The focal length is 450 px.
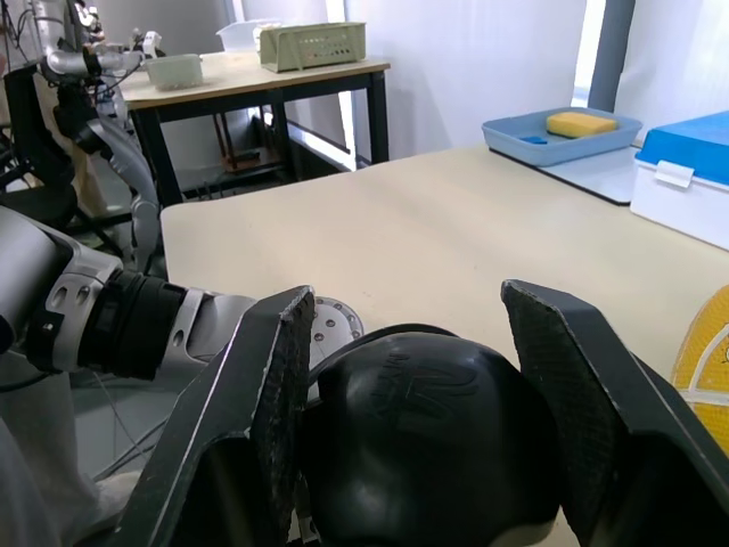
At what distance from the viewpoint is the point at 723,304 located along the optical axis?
0.695 ft

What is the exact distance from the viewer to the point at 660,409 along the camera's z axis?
0.059 metres

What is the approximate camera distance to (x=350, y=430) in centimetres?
7.2

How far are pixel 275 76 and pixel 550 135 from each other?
0.847m

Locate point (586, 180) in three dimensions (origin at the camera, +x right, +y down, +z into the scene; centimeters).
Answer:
(31.5, -12.7, 62.9)

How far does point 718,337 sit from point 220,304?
0.258 meters

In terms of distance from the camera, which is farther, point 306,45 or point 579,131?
point 306,45

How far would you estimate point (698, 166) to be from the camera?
45.3cm

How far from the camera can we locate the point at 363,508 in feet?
0.214

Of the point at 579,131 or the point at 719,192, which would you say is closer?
the point at 719,192

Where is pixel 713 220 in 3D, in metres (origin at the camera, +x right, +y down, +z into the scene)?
(0.359, -0.051, 0.452)

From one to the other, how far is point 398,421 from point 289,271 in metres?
0.428

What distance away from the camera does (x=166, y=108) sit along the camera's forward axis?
1.174 meters

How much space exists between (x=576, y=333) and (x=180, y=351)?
0.748ft

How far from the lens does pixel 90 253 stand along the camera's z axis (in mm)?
253

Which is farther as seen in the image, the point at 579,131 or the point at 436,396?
the point at 579,131

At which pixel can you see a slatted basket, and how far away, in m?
[313, 46], 1.349 m

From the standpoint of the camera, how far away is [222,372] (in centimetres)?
6.5
